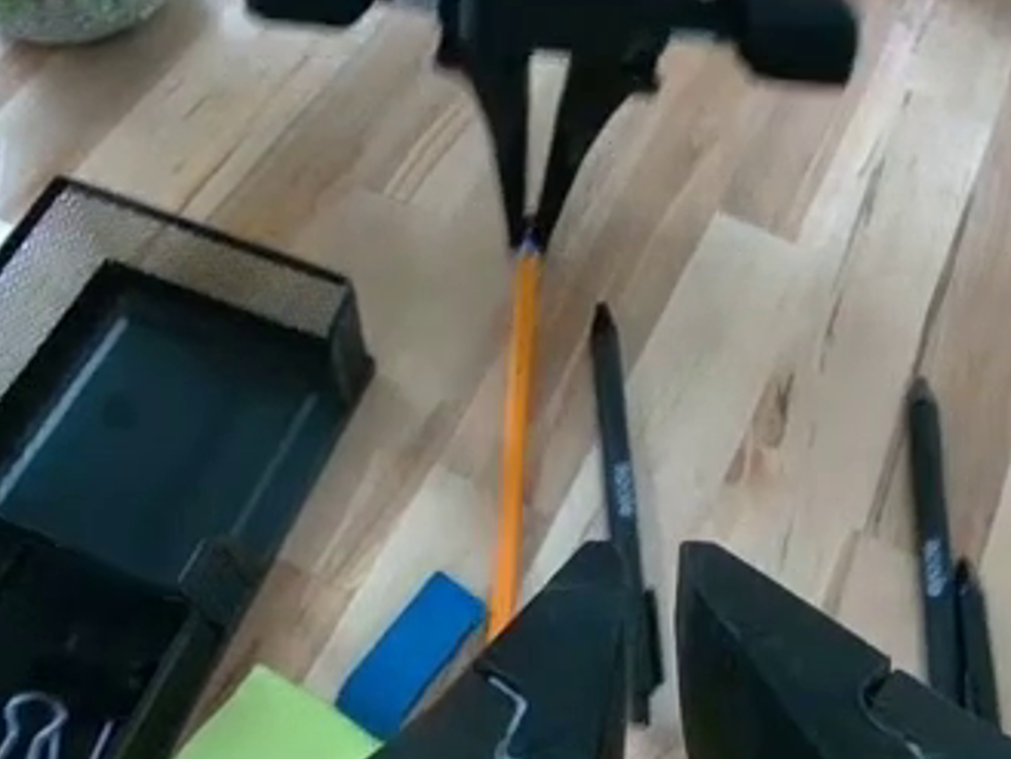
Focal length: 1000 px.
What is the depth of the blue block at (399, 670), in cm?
28.7
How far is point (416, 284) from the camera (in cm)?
36.0
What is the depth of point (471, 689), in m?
0.070
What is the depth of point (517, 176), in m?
0.335
